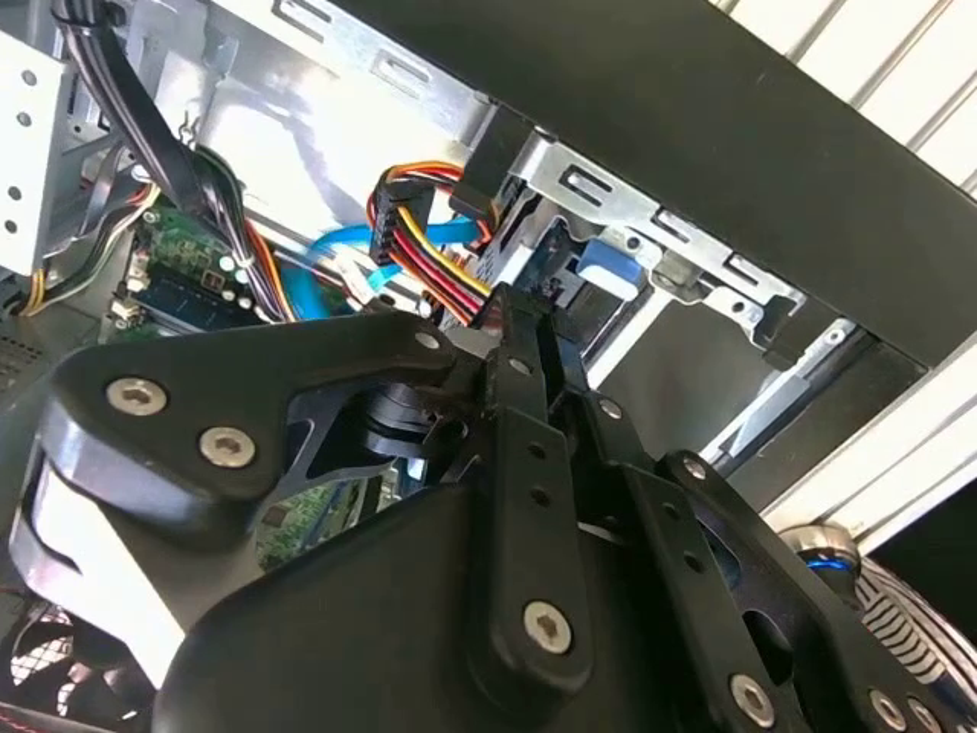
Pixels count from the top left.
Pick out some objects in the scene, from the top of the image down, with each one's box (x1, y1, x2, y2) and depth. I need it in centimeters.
- black cable bundle: [52, 0, 205, 215]; 16.2 cm
- green circuit board: [139, 206, 237, 293]; 31.3 cm
- blue plastic latch: [577, 240, 644, 301]; 15.6 cm
- green circuit board: [256, 481, 362, 571]; 43.4 cm

